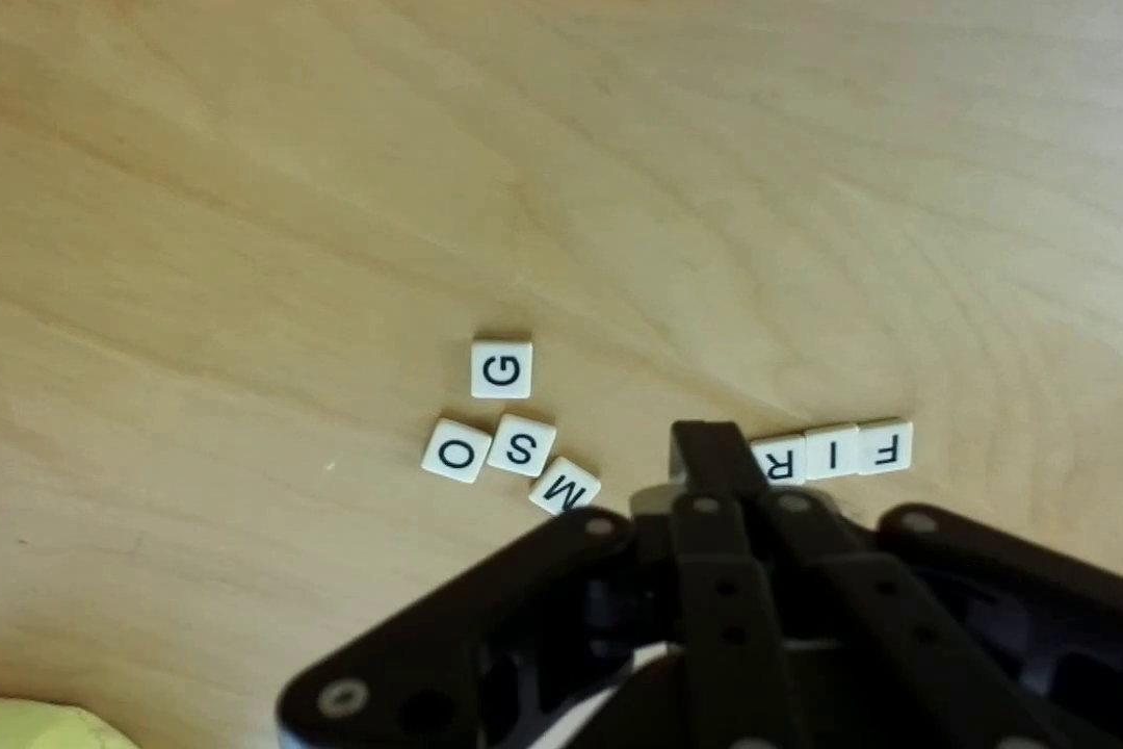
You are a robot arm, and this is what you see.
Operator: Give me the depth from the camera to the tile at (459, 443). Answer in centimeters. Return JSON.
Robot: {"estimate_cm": 24.6}
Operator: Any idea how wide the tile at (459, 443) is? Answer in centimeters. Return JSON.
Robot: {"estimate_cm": 1.9}
